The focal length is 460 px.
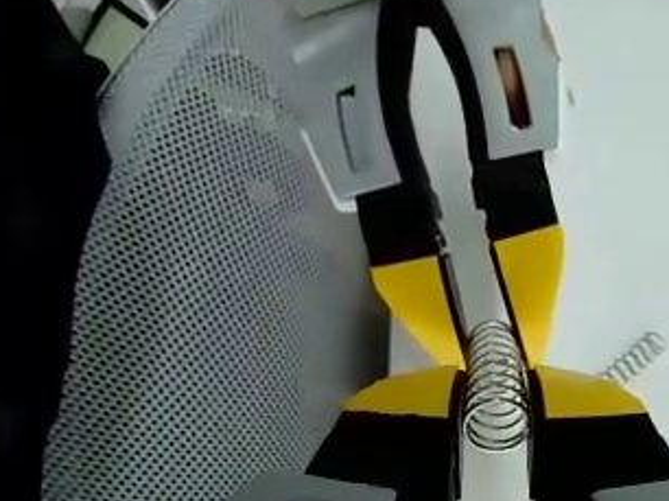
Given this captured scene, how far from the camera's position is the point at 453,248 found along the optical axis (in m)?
0.280

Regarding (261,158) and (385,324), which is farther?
(385,324)

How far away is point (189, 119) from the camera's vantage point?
0.208m

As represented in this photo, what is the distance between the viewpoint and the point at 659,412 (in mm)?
209

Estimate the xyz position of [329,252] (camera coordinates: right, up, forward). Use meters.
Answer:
(-0.003, -0.001, 0.285)

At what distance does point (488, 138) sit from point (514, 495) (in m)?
0.203

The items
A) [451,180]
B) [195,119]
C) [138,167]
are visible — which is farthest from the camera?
[451,180]

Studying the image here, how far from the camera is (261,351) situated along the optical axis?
242 millimetres

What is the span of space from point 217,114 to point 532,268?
0.167 m

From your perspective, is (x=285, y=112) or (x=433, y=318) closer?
(x=433, y=318)

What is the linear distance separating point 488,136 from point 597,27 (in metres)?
0.291

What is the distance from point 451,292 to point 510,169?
0.040 m

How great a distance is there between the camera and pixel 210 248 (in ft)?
0.727

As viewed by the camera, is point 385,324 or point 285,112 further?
point 385,324

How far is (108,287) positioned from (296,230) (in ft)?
0.389

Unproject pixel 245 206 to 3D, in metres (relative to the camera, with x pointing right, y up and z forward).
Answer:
(-0.047, 0.021, 0.239)

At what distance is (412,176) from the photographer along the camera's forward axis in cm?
13.3

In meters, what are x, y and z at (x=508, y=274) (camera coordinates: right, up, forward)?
(0.050, -0.008, 0.129)

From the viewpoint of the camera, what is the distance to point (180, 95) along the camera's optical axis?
0.667 ft

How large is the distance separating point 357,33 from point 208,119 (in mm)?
114

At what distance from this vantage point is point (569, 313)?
0.245 metres

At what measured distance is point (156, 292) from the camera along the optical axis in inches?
7.76

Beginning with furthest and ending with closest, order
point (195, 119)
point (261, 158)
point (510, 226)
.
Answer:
point (261, 158) → point (195, 119) → point (510, 226)
